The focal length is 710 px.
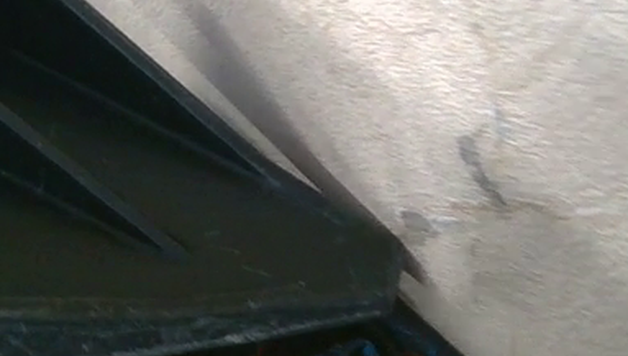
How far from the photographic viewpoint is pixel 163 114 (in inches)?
4.57

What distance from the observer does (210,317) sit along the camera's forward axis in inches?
3.83

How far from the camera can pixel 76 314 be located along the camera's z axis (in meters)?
0.088

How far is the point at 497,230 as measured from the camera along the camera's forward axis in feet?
0.330

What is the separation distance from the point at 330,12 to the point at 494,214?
1.47 inches

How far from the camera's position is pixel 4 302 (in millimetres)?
84

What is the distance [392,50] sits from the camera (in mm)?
100

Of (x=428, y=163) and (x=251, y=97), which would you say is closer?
(x=428, y=163)

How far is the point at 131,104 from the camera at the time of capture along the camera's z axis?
0.117m

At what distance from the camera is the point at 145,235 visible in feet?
0.332

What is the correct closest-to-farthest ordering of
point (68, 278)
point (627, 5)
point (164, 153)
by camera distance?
point (627, 5), point (68, 278), point (164, 153)

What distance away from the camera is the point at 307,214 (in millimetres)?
115

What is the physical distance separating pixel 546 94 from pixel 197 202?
54 mm

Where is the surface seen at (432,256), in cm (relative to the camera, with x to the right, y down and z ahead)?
(1.9, 1.3, 11.5)

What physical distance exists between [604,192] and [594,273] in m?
0.013

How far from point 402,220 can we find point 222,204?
2.9 centimetres

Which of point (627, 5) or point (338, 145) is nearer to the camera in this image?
point (627, 5)

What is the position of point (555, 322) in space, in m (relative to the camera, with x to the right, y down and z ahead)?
(0.035, 0.021, 0.101)

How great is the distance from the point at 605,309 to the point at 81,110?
84 millimetres

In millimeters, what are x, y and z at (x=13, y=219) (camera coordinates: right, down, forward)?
(-41, 6, 99)

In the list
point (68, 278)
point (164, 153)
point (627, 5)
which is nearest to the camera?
point (627, 5)

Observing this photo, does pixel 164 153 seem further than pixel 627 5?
Yes

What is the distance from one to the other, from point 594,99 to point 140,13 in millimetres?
97
